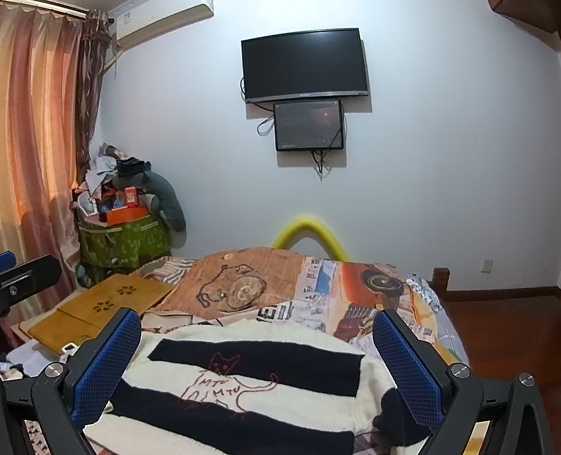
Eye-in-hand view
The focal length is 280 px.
Along the camera's viewing axis, the point at <187, 187> is 1.84 m out.
The Euclidean distance from the point at <150, 306> to the point at <402, 208> measures 1.42 m.
The depth of the point at <150, 306> is 0.82 m.
